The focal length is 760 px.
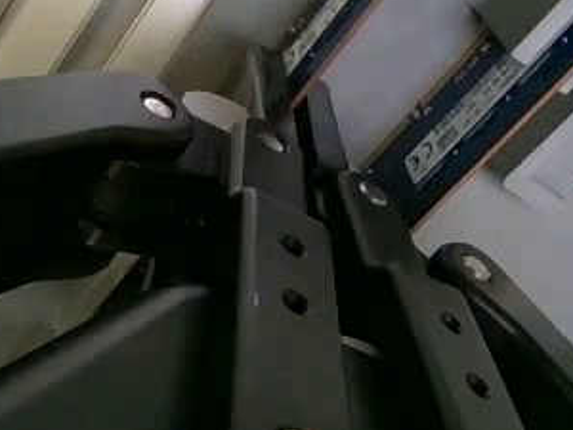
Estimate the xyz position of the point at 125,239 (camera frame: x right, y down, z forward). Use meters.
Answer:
(-0.023, 0.003, 0.107)

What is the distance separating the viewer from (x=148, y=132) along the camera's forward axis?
101 mm

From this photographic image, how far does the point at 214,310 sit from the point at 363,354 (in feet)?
0.07

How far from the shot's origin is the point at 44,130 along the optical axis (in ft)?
0.29

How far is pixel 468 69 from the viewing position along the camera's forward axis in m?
0.16

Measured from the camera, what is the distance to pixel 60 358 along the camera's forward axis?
0.07m

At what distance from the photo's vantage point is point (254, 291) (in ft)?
0.27

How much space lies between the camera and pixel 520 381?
10.7 cm

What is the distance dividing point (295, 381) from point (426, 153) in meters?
0.09

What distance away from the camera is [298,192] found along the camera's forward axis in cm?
11.5

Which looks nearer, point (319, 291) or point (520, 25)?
point (319, 291)

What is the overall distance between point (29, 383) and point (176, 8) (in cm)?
10.6

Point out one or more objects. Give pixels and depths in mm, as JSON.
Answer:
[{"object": "ram", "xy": [346, 6], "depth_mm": 141}]

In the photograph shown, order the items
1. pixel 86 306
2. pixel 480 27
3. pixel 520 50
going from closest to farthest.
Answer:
pixel 520 50 < pixel 480 27 < pixel 86 306

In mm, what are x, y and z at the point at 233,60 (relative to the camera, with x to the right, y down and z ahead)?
(-11, -33, 160)

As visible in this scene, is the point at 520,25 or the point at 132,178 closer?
the point at 132,178

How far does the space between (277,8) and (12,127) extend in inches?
3.23

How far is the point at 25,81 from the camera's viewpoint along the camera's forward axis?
9.6 cm
